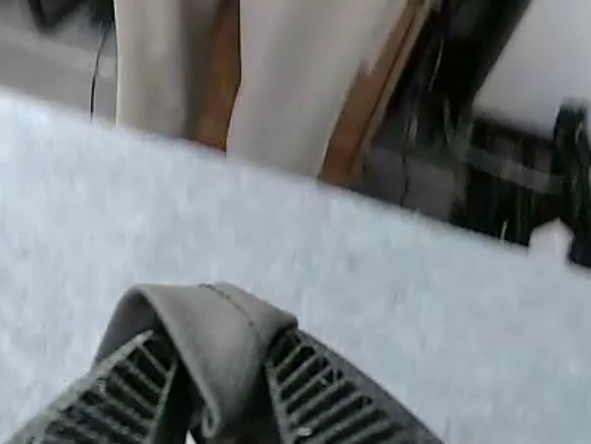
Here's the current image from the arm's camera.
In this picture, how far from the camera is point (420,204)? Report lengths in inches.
Roughly 58.3 inches.
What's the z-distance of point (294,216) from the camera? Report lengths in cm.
Somewhere near 57.2 centimetres.
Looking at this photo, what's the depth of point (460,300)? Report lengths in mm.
Roughly 541 millimetres.
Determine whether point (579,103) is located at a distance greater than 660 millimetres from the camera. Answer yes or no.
Yes.
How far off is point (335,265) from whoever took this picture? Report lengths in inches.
21.4 inches, roughly.
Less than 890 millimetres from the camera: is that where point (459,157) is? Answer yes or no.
No.
